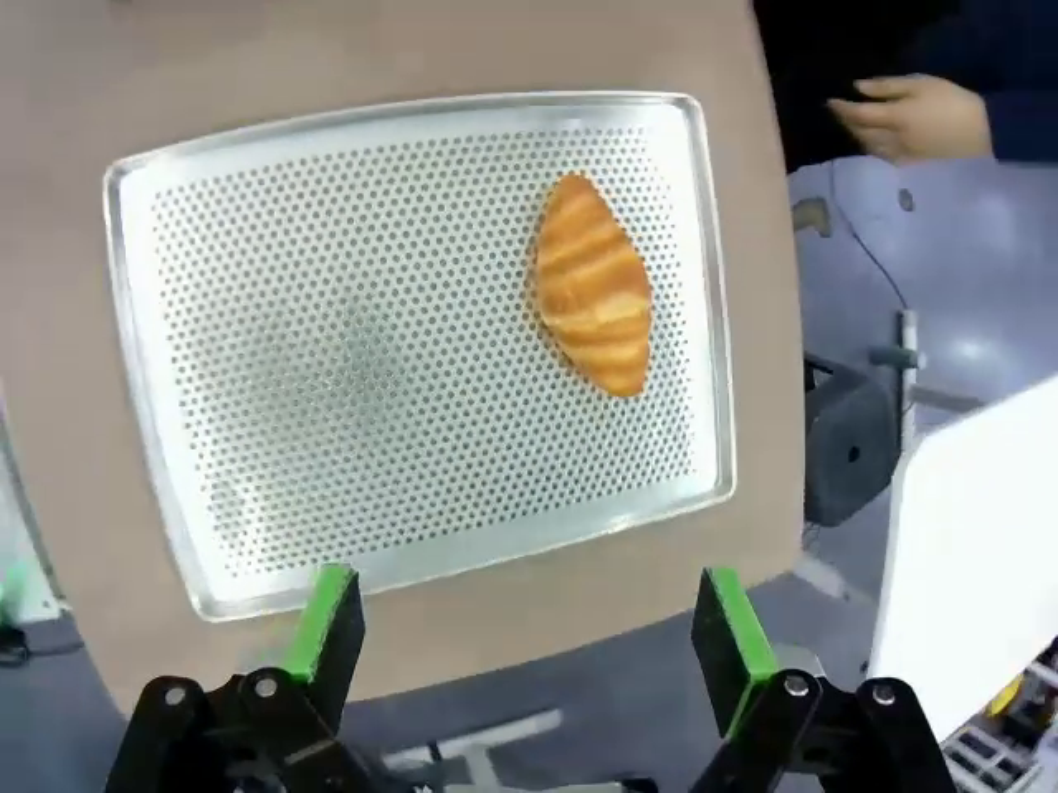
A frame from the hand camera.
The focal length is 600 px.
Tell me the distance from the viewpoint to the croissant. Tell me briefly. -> 0.348 m or so.
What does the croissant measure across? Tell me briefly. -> About 0.074 m.
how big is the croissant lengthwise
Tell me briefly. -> I'd put the croissant at 0.141 m.
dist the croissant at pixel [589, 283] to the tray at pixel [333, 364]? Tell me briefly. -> Around 0.164 m.
